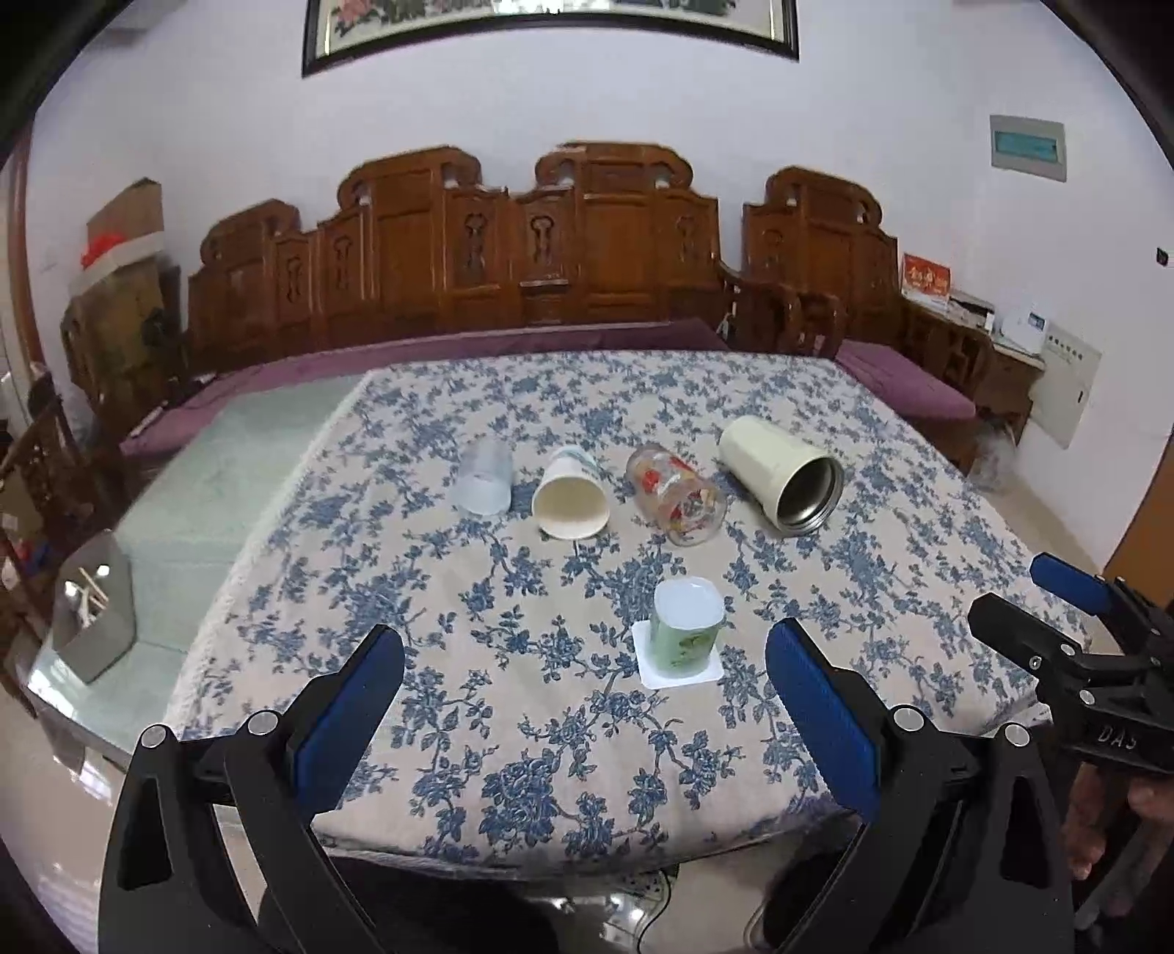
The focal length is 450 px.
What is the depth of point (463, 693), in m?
0.30
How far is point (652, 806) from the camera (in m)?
0.23
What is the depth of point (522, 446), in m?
0.57
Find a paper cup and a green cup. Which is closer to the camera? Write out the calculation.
Paper cup: at (569, 508), depth ≈ 41.6 cm
Green cup: at (687, 607), depth ≈ 28.6 cm
Compare the depths: 28.6 < 41.6
Answer: green cup
